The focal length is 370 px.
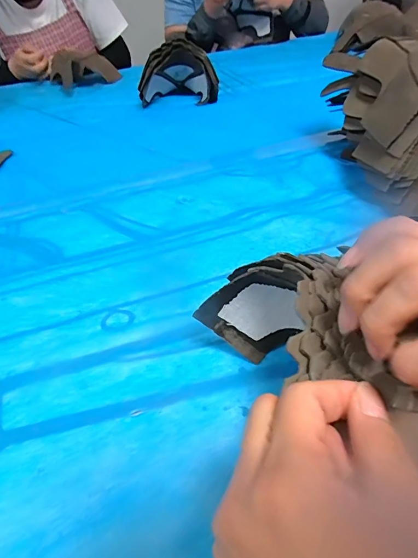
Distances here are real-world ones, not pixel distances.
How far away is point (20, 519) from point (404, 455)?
0.698 ft

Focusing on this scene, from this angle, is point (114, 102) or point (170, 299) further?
point (114, 102)

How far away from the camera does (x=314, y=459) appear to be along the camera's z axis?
0.126 metres

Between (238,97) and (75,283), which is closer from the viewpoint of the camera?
(75,283)

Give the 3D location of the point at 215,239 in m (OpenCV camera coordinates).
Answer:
(0.007, -0.045, 0.416)

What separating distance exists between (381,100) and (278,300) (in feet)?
0.929

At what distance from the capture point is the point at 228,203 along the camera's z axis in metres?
0.463

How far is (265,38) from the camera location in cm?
94.5

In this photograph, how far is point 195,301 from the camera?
1.132 ft

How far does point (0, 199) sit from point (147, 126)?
29.0 centimetres

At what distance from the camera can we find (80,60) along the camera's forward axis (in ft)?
2.754

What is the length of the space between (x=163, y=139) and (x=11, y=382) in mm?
464

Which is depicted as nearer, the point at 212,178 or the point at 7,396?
the point at 7,396

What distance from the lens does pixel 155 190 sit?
49.6cm

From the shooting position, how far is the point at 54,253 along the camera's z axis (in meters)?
0.413

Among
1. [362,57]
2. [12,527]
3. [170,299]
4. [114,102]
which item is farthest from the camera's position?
[114,102]

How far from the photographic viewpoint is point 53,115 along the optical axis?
29.11 inches

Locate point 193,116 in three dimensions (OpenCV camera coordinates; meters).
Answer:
(-0.029, -0.303, 0.689)

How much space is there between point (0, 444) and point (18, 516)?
5.3 cm

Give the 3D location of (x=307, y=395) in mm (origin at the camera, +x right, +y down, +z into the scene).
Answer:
(41, 48, 152)

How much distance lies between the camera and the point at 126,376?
28.8cm

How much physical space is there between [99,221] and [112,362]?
214mm

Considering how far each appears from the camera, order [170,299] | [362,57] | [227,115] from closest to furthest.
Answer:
[170,299] → [362,57] → [227,115]
